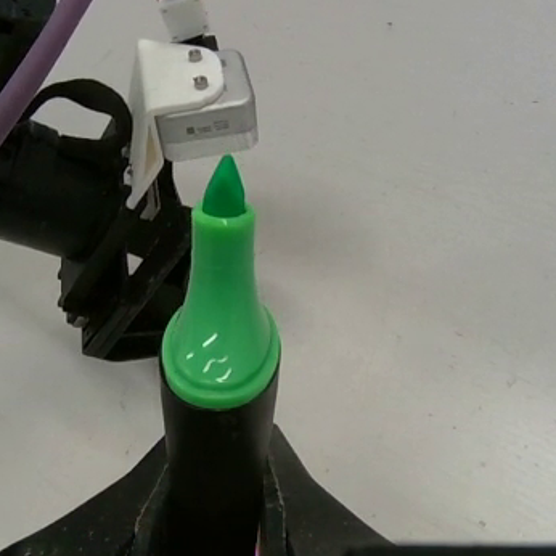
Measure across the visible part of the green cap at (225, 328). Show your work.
Actual span ≈ 2.6 cm
Edges: (207, 407), (253, 211)
Span in the image = √((253 - 207)² + (407 - 211)²) = 201 px
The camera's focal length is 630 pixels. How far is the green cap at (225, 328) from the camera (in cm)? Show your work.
Depth = focal length × actual span / span in the image = 630 × 2.6 / 201 = 8.1 cm
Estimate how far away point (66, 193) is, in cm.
29.3
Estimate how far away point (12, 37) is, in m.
0.234
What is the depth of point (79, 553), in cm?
7.3
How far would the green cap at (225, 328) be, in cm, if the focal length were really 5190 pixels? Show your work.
Depth = focal length × actual span / span in the image = 5190 × 2.6 / 201 = 67.1 cm
